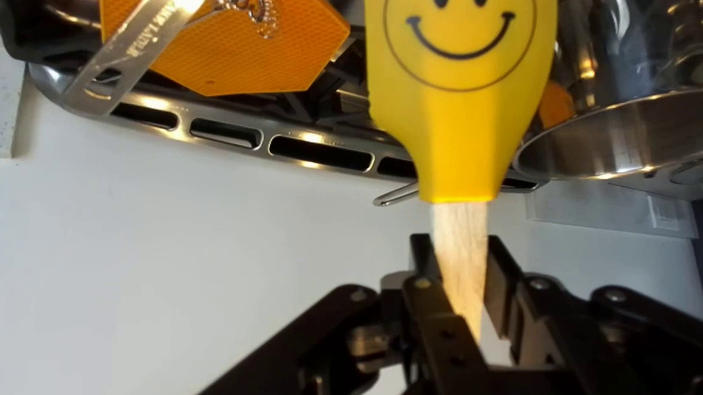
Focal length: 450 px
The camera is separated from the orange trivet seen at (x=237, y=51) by 361 mm.
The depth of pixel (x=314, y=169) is 580 mm.
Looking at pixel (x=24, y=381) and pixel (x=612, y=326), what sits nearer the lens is pixel (x=612, y=326).
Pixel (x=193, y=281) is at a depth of 487 mm.
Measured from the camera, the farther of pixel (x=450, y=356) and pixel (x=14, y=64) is pixel (x=14, y=64).
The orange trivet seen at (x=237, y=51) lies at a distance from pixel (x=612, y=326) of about 332 mm.
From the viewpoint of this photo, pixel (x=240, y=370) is 90 mm away.
